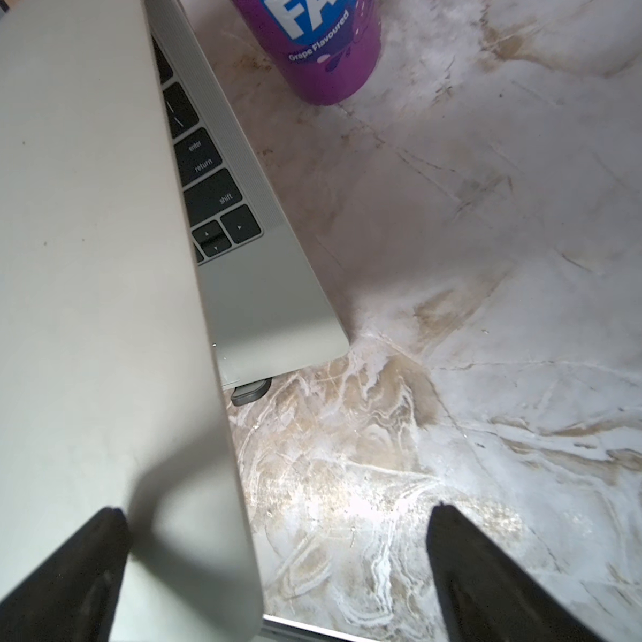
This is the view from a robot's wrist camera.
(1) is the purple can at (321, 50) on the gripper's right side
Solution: yes
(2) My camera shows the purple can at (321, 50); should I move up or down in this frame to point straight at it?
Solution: up
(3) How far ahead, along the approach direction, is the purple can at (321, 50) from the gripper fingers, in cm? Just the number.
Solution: 17.1
